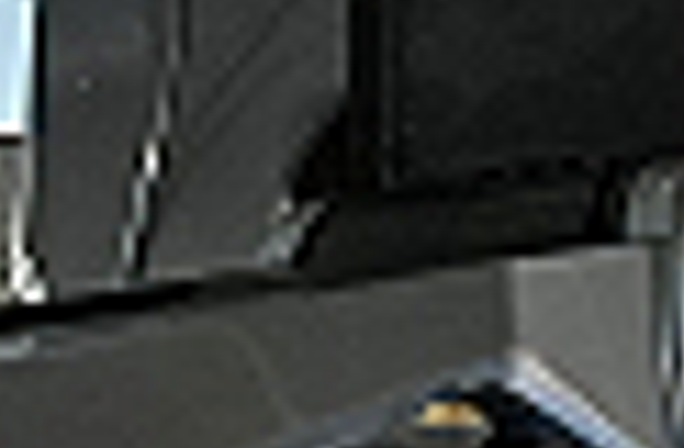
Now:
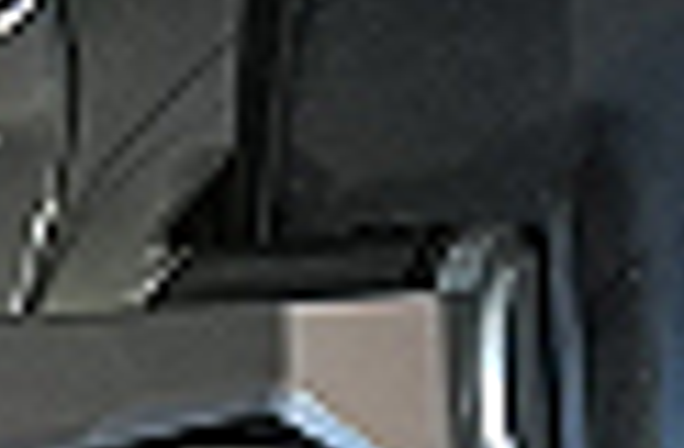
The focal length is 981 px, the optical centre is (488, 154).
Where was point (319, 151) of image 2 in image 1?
[439, 88]
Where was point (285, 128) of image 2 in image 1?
[400, 65]
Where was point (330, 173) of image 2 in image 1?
[454, 111]
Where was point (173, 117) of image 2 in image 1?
[277, 56]
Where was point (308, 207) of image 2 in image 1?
[431, 148]
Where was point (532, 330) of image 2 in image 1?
out of view
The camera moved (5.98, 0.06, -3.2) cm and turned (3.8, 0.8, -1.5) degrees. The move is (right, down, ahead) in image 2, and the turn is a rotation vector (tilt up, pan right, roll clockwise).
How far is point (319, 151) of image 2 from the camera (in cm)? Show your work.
Same point in image 1: (439, 88)
Lens distortion: small
Without the rotation = (439, 88) rotated by (-3.8, -0.8, 1.5) degrees = (426, 152)
Parallax in x = 426 − 319 = 107 px
Pixels from centre = 426 − 488 = -62 px
Depth = (focal length × move right − pixels from centre × move ahead) / parallax = (981 × 5.98 − (-62) × (-3.2)) / 107 = (5866.38 − 198.4) / 107 = 5667.98 / 107 = 53.0 cm
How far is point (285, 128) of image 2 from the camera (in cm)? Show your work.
Same point in image 1: (400, 65)
Lens distortion: small
Without the rotation = (400, 65) rotated by (-3.8, -0.8, 1.5) degrees = (388, 128)
Parallax in x = 388 − 285 = 103 px
Pixels from centre = 388 − 488 = -100 px
Depth = (focal length × move right − pixels from centre × move ahead) / parallax = (981 × 5.98 − (-100) × (-3.2)) / 103 = (5866.38 − 320) / 103 = 5546.38 / 103 = 53.8 cm
